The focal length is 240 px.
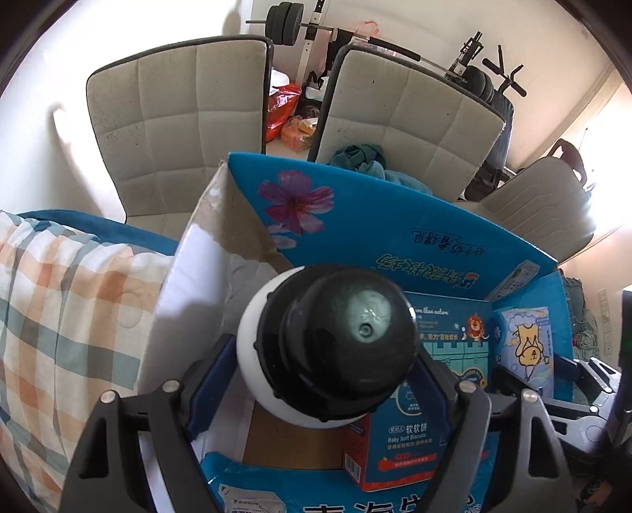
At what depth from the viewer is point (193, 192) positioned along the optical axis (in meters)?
0.467

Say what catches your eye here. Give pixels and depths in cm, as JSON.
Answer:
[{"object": "white bottle", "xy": [253, 339], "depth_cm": 8.9}, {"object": "black cap", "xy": [344, 336], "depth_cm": 7.1}]

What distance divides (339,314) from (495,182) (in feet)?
5.843

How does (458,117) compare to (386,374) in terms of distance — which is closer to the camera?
(386,374)

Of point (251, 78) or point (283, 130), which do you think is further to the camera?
point (283, 130)

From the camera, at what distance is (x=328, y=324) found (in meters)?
0.072

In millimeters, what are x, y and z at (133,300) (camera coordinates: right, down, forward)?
(-155, 25, 162)

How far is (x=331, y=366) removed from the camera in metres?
0.070

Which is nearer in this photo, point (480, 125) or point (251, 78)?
point (251, 78)

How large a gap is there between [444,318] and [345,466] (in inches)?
5.64

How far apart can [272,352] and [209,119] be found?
429mm

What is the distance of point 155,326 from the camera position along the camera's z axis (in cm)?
8.1

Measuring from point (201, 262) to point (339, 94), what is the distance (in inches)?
14.84

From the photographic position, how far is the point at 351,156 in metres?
0.423

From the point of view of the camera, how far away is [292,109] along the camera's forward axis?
1.168m

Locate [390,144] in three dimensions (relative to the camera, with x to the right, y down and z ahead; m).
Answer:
(0.147, -0.252, 0.422)

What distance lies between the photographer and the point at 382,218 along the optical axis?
0.481 feet

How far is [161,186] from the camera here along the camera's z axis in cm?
42.9
